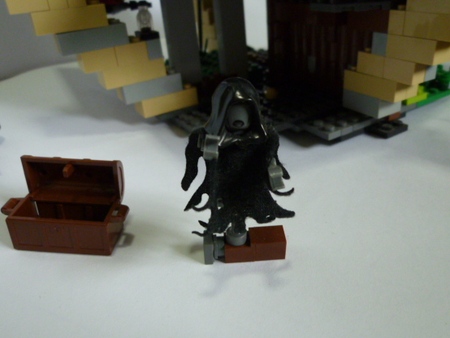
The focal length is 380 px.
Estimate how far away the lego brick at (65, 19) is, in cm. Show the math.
Opposite edges: (33, 25), (106, 15)
Actual size ≈ 3.4 cm
Size in the image = sqrt((106 - 33)^2 + (25 - 15)^2) = 74 px
Depth = focal length * actual size / size in the image = 380 * 3.4 / 74 = 17.5 cm
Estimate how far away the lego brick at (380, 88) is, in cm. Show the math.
Opposite edges: (343, 77), (416, 94)
Actual size ≈ 3.7 cm
Size in the image = sqrt((416 - 343)^2 + (94 - 77)^2) = 75 px
Depth = focal length * actual size / size in the image = 380 * 3.7 / 75 = 18.7 cm
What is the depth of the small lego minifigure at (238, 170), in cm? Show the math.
Opposite edges: (229, 78), (243, 261)
Actual size ≈ 5.4 cm
Size in the image = sqrt((243 - 229)^2 + (261 - 78)^2) = 184 px
Depth = focal length * actual size / size in the image = 380 * 5.4 / 184 = 11.2 cm
